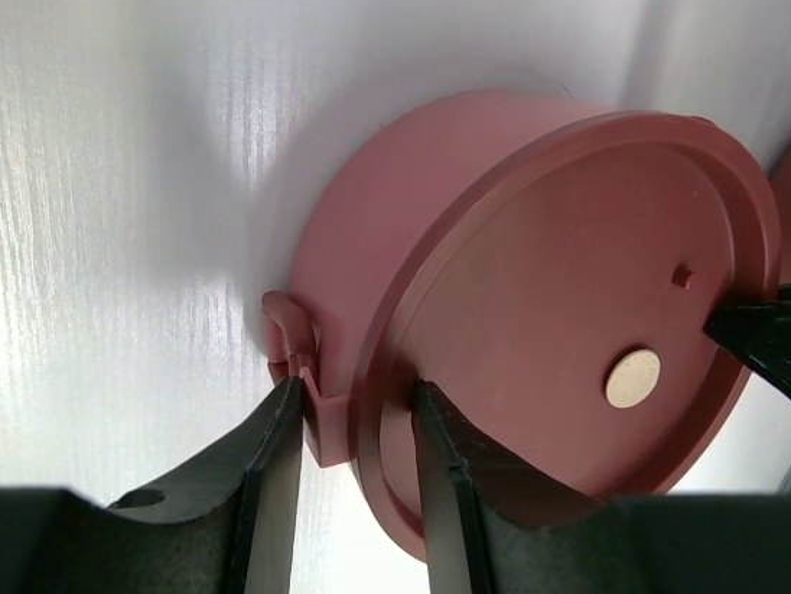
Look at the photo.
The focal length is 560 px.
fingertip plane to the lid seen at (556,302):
0.8 in.
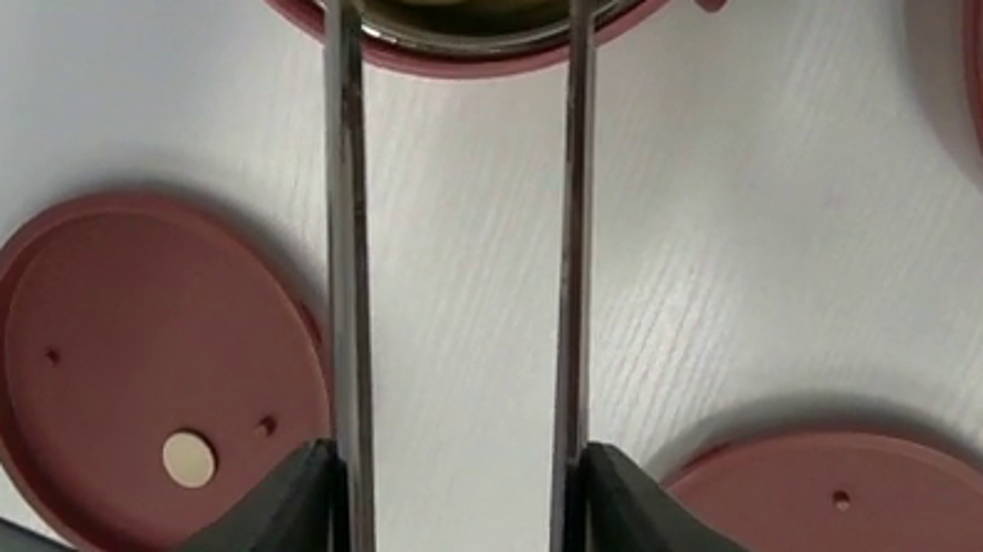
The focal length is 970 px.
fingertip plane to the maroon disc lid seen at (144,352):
5.4 in.
